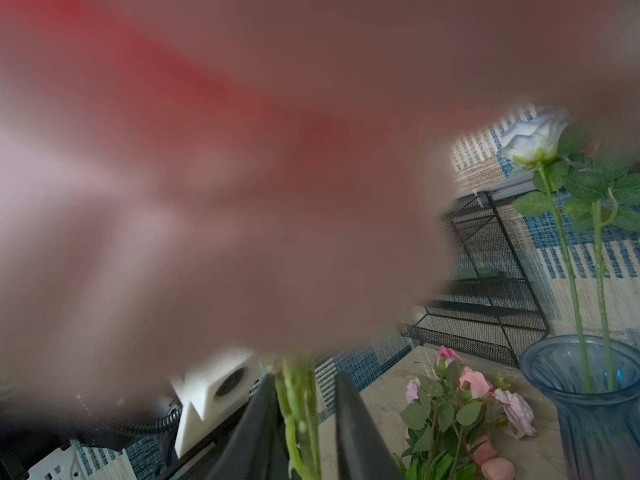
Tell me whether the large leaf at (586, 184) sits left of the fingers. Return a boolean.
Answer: False
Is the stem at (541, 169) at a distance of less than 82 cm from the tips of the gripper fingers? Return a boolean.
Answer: True
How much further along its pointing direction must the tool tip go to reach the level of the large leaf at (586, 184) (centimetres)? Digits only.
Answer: 24.7
